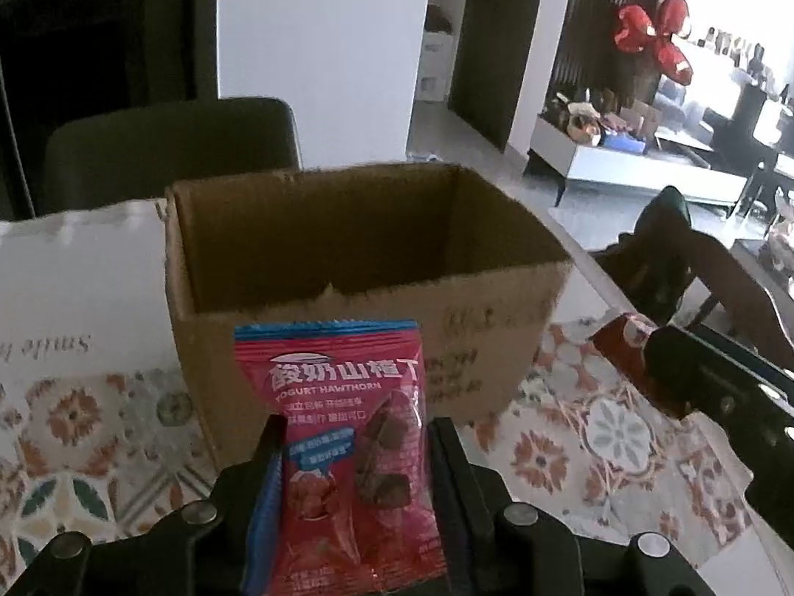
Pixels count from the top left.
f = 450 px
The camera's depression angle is 41°.
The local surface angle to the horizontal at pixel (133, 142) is 61°.
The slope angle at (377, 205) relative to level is 85°.
